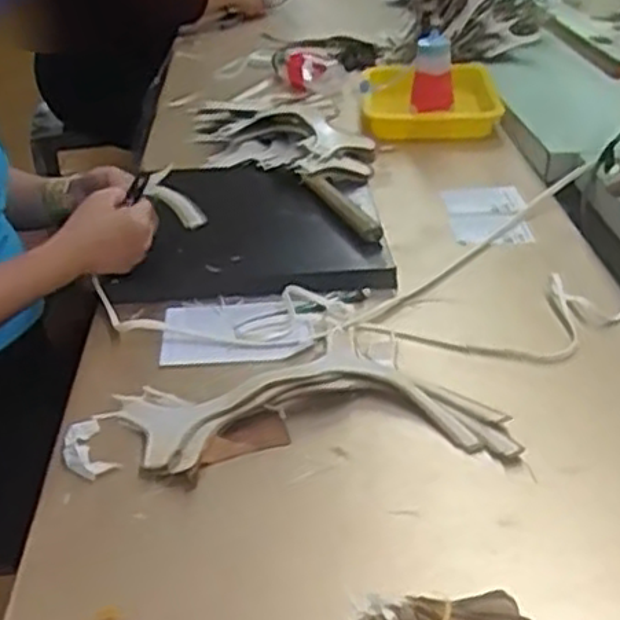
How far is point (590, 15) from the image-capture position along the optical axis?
1510 mm

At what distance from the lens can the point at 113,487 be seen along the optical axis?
61.8 centimetres

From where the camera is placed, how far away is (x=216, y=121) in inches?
46.66

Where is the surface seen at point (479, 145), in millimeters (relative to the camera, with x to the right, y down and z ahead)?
(223, -218, 1158)

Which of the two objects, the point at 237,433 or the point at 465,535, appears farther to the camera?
the point at 237,433

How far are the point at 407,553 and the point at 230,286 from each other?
0.366m

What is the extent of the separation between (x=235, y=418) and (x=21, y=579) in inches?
7.80

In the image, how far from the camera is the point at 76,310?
2.669 ft

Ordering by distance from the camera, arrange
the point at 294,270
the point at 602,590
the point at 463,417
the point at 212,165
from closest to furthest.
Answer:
the point at 602,590 → the point at 463,417 → the point at 294,270 → the point at 212,165

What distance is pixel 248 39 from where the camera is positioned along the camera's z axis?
5.145 feet

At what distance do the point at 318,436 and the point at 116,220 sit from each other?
0.937 ft

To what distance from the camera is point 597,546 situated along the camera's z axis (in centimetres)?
56.8

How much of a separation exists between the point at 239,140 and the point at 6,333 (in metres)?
0.438

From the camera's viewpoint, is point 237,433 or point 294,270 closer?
point 237,433

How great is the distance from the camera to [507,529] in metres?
0.581

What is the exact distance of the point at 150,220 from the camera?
81.4 cm

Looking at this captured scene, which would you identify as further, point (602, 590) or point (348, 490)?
point (348, 490)

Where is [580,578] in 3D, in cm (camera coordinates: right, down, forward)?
(17.2, 17.0, 54.4)

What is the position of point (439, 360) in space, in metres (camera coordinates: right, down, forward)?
(0.112, 0.045, 0.750)

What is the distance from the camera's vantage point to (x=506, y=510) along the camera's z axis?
59.5 cm

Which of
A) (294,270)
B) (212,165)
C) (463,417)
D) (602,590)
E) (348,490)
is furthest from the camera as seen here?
(212,165)

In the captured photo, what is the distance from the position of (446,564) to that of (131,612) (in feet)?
0.674

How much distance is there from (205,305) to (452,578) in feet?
1.276
